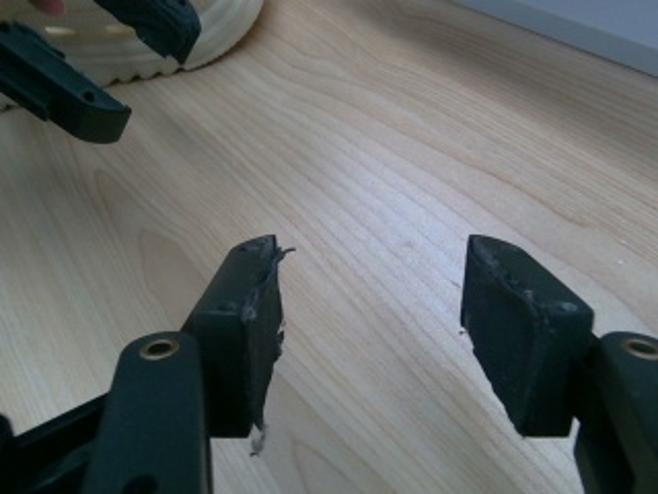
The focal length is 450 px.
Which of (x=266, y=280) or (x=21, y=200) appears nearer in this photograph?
(x=266, y=280)

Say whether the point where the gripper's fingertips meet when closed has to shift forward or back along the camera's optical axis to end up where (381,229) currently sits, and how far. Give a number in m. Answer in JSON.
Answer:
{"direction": "forward", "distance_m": 0.071}

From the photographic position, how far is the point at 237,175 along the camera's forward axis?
0.219m

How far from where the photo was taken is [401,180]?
0.191 meters

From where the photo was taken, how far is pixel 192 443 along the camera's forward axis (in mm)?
52

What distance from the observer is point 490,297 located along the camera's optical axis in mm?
86

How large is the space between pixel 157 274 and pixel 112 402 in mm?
157

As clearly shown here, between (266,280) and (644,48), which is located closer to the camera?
(266,280)

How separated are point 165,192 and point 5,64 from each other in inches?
3.89

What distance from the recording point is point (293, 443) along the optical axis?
0.156 meters

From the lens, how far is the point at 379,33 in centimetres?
23.5

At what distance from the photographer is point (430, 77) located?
0.212 metres

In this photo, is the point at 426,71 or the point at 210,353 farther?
the point at 426,71

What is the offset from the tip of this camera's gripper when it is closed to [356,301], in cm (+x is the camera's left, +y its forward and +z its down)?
(0.0, 6.0, 1.5)

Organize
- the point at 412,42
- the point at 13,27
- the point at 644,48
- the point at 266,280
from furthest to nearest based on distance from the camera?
1. the point at 412,42
2. the point at 644,48
3. the point at 13,27
4. the point at 266,280

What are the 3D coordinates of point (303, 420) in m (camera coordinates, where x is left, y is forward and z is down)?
(0.009, 0.159, 0.062)

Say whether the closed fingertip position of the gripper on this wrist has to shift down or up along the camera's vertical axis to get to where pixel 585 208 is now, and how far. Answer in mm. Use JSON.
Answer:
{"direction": "up", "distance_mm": 20}

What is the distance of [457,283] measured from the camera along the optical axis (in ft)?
0.539

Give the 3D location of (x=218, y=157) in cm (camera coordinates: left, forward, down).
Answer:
(5.6, 22.9, -4.6)

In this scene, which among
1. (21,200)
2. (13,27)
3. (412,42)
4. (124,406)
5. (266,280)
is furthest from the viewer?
(21,200)

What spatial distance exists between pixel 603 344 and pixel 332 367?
10.9cm

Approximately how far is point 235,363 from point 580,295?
127 mm

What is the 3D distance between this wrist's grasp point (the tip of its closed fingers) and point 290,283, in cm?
7.8

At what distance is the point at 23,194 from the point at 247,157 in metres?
0.144

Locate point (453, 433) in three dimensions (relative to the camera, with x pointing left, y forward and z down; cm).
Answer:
(-4.0, 14.3, 6.0)

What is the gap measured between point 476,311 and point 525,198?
0.314 feet

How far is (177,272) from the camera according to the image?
0.204 meters
